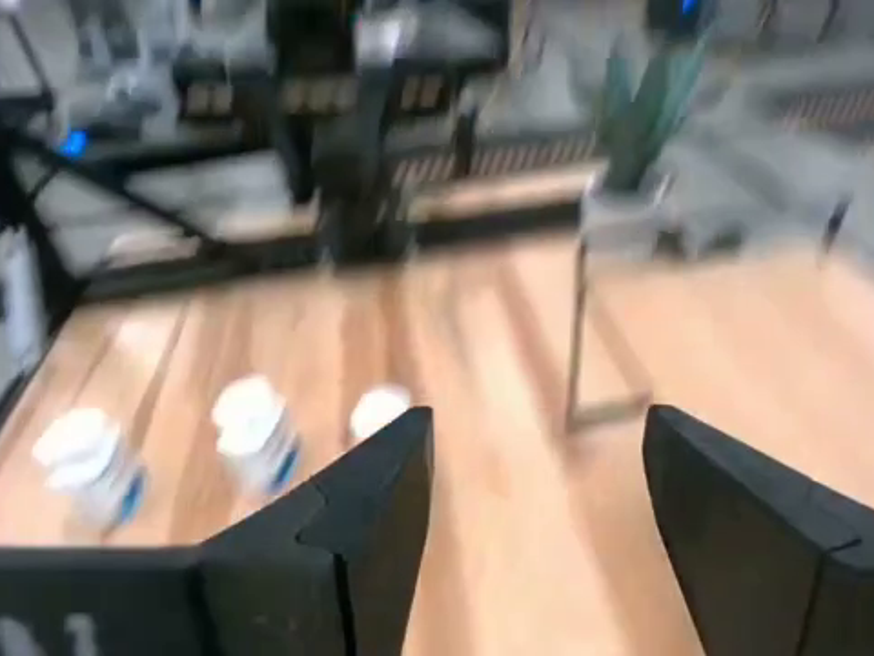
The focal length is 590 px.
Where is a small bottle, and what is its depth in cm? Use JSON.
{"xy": [257, 445], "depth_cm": 43.8}
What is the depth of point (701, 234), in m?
0.793
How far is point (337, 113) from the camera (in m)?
0.416
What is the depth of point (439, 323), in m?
0.675
